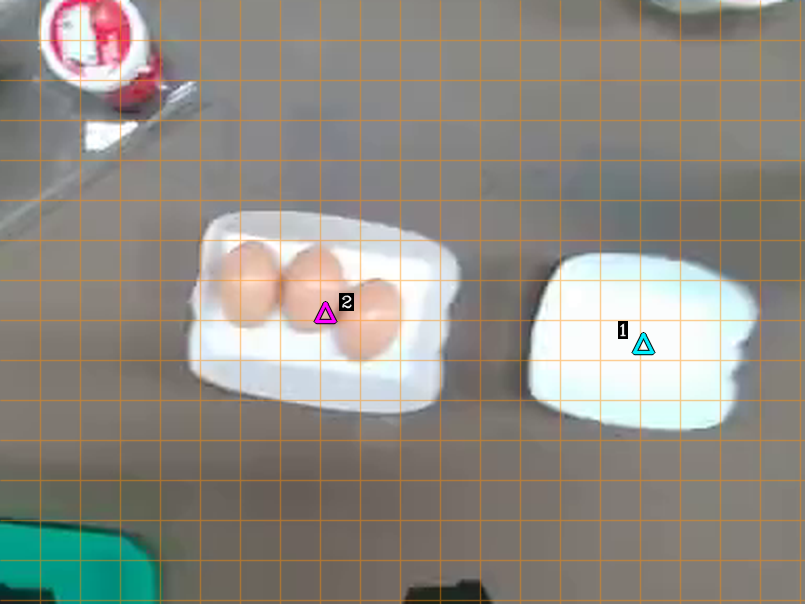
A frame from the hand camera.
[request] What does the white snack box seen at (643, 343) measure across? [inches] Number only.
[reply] 5.9
